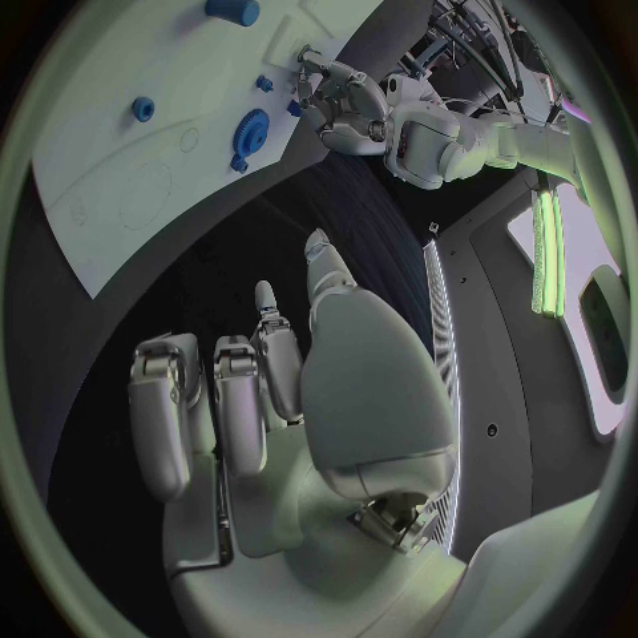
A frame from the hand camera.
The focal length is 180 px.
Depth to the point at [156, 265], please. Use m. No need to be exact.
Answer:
About 0.2 m.
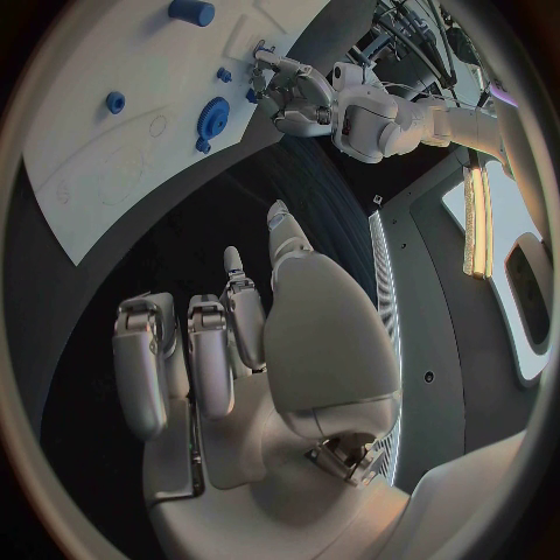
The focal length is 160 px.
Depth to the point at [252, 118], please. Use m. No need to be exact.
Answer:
About 0.3 m.
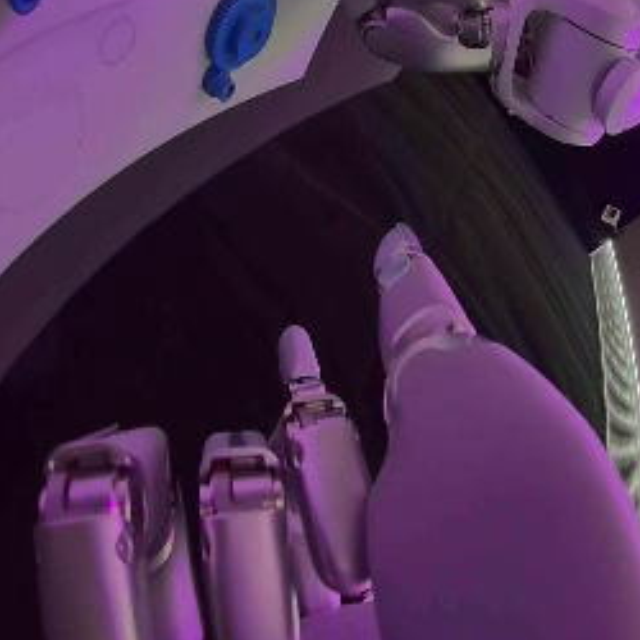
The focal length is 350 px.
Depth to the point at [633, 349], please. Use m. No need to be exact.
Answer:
About 1.4 m.
